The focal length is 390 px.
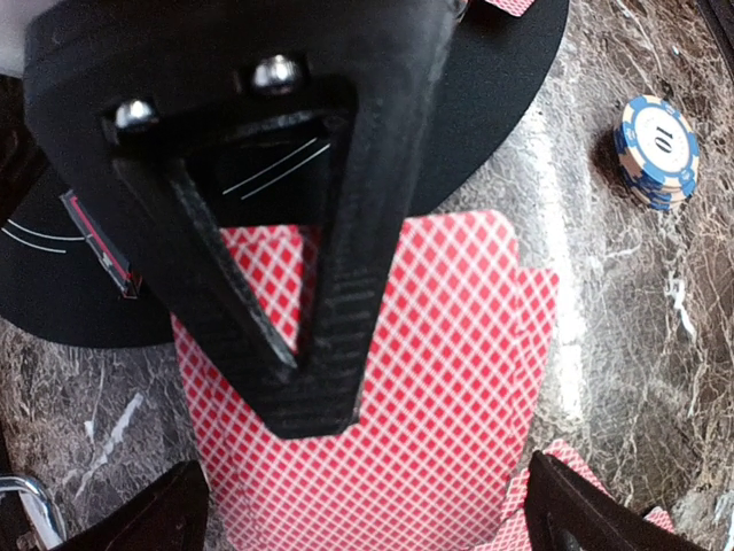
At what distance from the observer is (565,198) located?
137 mm

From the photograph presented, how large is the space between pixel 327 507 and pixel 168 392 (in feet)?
0.31

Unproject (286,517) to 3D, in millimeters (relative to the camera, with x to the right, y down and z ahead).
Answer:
(-18, 61, 87)

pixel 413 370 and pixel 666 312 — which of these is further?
pixel 666 312

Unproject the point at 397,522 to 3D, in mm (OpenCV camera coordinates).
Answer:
(10, 62, 86)

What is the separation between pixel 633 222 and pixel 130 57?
6.72 inches

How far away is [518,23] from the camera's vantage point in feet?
0.47

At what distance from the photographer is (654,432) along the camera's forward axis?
0.408ft

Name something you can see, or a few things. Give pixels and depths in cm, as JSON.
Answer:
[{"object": "tabletop", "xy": [618, 344], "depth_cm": 13.0}, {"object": "black mat", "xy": [505, 69], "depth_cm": 14.1}]

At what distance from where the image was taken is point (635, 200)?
13.3 centimetres

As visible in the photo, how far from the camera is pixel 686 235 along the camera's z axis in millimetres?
129

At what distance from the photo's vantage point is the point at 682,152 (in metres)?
0.11

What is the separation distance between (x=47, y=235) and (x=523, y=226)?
223mm

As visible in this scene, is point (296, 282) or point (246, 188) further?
point (246, 188)

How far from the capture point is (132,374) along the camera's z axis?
15.0 cm

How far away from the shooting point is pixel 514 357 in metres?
0.07

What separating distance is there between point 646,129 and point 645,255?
51 mm
